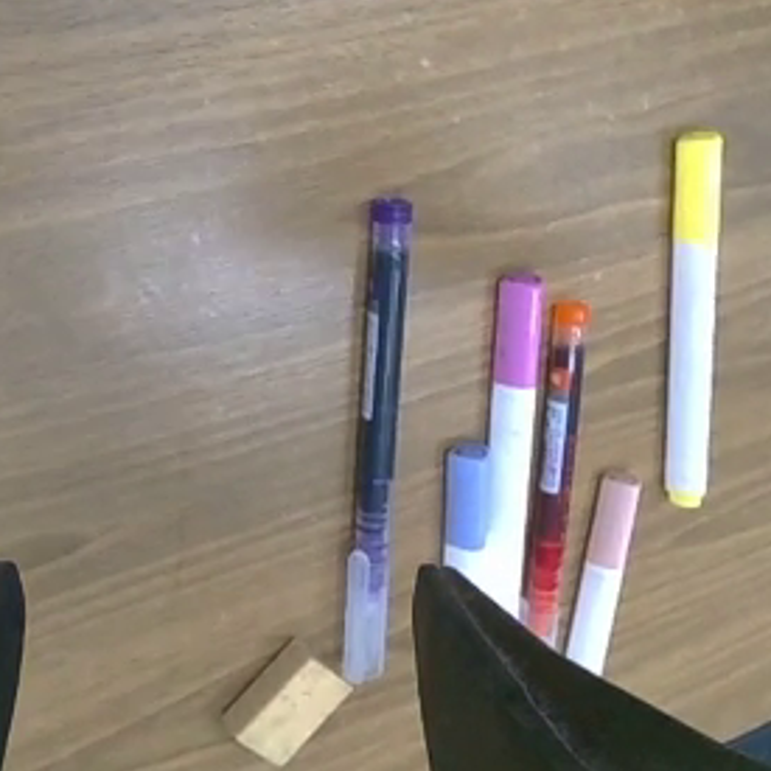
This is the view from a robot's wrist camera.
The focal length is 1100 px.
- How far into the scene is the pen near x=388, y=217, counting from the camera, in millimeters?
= 275
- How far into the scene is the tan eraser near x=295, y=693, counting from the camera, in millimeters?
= 317
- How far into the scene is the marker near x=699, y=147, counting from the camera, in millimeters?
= 308
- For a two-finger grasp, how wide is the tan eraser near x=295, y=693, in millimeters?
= 32
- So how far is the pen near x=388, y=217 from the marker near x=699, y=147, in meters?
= 0.101
